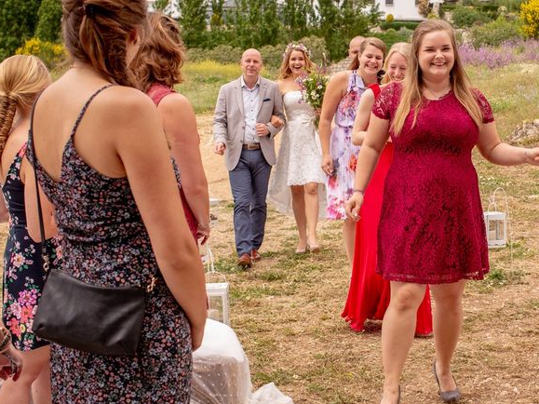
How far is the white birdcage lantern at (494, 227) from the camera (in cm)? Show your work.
Opposite edges: (495, 211), (497, 248)
True size ≈ 36.3 cm
Size in the image = √((497 − 495)² + (248 − 211)²) = 37 px
Focal length ≈ 930 px
Depth = focal length × true size ÷ size in the image = 930 × 36.3 ÷ 37 = 912.4 cm
